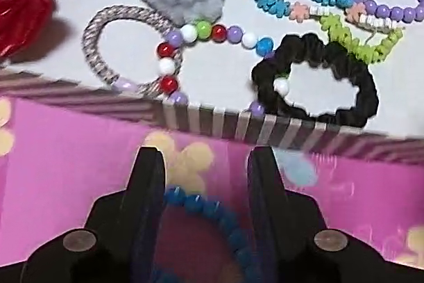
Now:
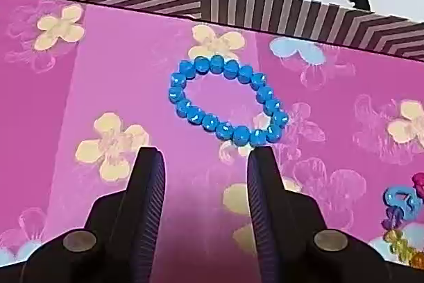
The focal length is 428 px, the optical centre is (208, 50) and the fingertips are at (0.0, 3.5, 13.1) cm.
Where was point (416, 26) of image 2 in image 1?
out of view
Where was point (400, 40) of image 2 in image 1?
[414, 156]
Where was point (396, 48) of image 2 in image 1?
[409, 161]
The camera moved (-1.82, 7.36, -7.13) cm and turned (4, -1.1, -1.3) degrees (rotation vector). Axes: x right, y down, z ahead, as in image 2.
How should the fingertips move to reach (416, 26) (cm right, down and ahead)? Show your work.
Same point in image 1: out of view, so can't triangulate
Estimated depth: about 24.1 cm
Right of the camera: about 12.8 cm
Down from the camera: about -1.5 cm
From the fingertips = (right, down, depth) - fingertips = (12.8, -1.5, 24.1) - (0.0, 3.5, 13.1) = (12.8, -5.0, 11.0) cm
Between the fingers? no
